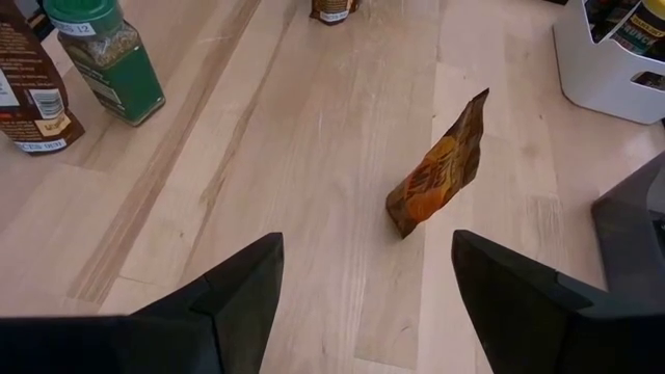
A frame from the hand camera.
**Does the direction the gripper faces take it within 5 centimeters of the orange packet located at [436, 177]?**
no

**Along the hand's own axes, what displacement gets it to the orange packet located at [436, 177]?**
right 6.5 centimeters, down 2.4 centimeters and forward 14.0 centimeters

